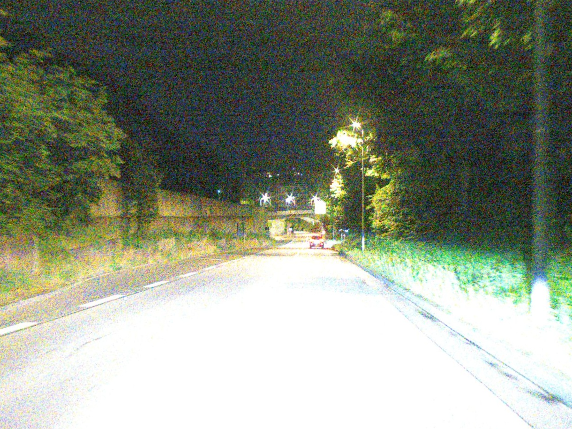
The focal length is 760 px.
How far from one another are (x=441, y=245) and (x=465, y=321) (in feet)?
57.1

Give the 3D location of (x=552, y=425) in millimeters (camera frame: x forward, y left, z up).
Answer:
(6122, -2210, -1672)

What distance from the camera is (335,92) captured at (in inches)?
1307

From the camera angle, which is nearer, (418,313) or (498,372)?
(498,372)

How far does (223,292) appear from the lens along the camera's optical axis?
2065 cm

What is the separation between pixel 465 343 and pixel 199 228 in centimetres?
6709

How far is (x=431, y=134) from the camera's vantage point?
29257 millimetres

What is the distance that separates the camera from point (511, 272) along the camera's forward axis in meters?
17.0

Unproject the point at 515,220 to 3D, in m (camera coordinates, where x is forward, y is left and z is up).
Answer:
(20.95, -6.46, -0.14)

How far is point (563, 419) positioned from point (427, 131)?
73.9ft

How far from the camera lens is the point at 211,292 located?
804 inches

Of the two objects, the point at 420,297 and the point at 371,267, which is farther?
the point at 371,267

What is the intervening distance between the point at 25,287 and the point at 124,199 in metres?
27.9

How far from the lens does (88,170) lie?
91.4 ft

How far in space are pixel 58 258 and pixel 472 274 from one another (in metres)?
14.3

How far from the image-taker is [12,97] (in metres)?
18.6

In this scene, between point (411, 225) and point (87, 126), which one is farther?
point (411, 225)

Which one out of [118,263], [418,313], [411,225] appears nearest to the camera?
[418,313]

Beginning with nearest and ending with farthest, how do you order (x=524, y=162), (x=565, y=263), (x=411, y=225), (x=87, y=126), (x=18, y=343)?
(x=18, y=343) < (x=565, y=263) < (x=524, y=162) < (x=87, y=126) < (x=411, y=225)

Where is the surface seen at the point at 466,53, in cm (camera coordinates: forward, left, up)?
(1526, -367, 311)

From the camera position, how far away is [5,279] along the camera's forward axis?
17892mm

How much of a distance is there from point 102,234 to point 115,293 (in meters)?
15.1

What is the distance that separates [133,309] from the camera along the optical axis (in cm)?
1571
